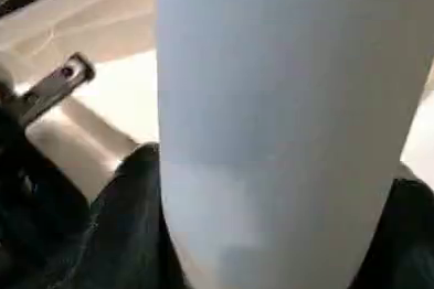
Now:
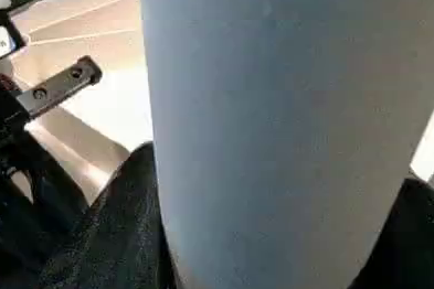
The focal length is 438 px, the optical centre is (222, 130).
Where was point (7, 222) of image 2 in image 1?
[21, 227]
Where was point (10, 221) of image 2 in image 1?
[24, 226]
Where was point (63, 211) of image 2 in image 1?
[74, 213]
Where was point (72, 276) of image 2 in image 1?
on the gripper
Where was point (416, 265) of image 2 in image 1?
on the gripper
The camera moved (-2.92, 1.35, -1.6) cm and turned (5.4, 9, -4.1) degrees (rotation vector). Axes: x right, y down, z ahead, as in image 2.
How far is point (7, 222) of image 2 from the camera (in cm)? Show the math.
Match in image 1: (21, 227)
Lens distortion: small
Without the rotation = (21, 227) rotated by (-5.4, -9, 4.1) degrees = (-85, 264)
Disparity in x = -85 - 7 = -92 px
Pixels from centre = -85 - 222 = -307 px
Depth = (focal length × move right - pixels from centre × move ahead) / disparity = (438 × (-2.92) - (-307) × (-1.6)) / (-92) = (-1278.96 - 491.2) / (-92) = -1770.16 / (-92) = 19.2 cm
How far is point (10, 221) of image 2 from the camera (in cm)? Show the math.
Match in image 1: (24, 226)
Lens distortion: small
Without the rotation = (24, 226) rotated by (-5.4, -9, 4.1) degrees = (-82, 263)
Disparity in x = -82 - 10 = -92 px
Pixels from centre = -82 - 222 = -304 px
Depth = (focal length × move right - pixels from centre × move ahead) / disparity = (438 × (-2.92) - (-304) × (-1.6)) / (-92) = (-1278.96 - 486.4) / (-92) = -1765.36 / (-92) = 19.2 cm
